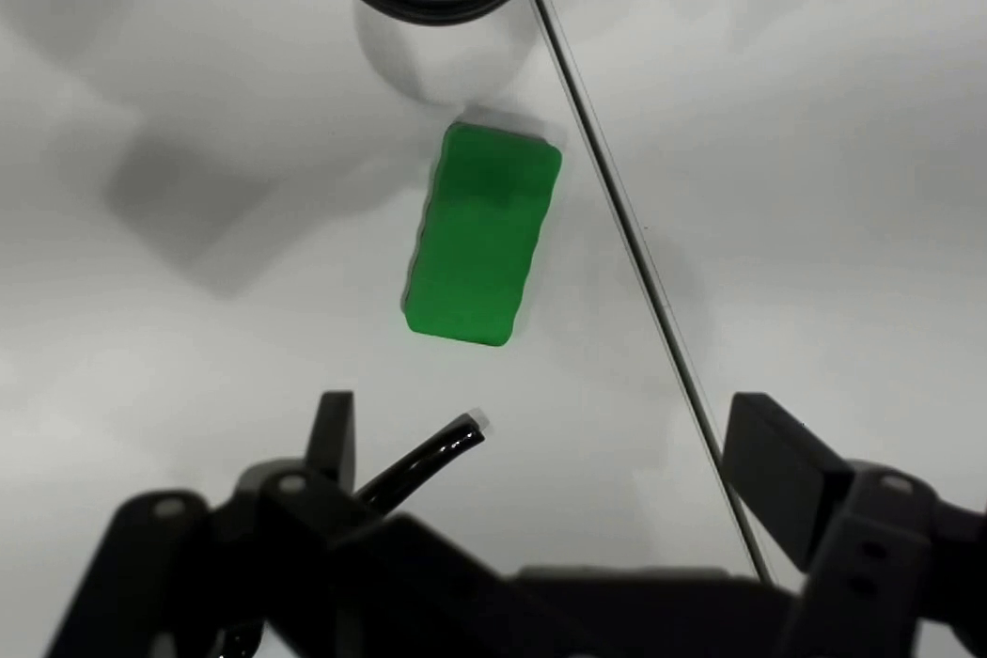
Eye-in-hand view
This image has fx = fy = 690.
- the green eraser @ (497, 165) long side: 10.1 cm
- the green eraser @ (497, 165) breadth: 5.5 cm
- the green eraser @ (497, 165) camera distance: 31.9 cm
